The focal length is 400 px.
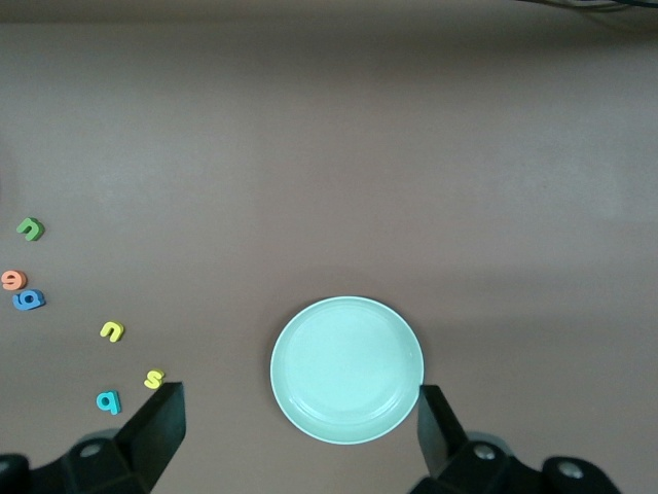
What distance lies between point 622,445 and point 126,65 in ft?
2.767

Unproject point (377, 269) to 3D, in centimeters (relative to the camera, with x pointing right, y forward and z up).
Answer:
(6.1, 52.9, -2.7)

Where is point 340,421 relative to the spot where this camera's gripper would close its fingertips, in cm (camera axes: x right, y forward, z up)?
(2.3, 37.2, -17.3)

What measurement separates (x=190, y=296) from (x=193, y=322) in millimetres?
35

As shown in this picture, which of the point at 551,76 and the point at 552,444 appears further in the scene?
the point at 552,444

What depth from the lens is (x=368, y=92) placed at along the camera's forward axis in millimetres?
511

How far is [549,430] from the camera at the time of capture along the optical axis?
0.551 metres

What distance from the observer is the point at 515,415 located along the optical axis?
548 millimetres

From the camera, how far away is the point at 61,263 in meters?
0.520

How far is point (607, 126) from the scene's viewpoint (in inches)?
20.50

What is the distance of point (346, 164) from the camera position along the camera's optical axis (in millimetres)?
518

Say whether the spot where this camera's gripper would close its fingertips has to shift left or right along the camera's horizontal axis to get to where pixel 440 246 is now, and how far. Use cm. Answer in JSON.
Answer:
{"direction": "right", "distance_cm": 15.6}

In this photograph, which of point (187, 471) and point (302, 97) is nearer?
point (302, 97)

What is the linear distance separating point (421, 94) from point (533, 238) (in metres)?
0.242

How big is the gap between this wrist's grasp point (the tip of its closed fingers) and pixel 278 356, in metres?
0.366

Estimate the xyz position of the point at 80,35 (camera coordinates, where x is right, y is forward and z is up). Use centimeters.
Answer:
(-31.8, 49.9, 27.0)

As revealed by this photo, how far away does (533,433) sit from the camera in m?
0.551

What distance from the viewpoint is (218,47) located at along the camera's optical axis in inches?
19.82

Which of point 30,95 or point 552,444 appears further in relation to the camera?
point 552,444

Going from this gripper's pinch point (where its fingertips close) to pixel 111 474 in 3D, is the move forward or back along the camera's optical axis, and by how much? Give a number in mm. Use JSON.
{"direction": "back", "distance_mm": 67}

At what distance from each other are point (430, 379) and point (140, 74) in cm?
55.3

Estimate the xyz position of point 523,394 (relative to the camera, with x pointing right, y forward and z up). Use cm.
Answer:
(26.6, 54.7, -20.2)

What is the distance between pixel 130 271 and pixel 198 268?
9.1 cm

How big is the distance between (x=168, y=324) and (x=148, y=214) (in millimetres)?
148

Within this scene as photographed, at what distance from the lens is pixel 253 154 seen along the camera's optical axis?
51.4 centimetres
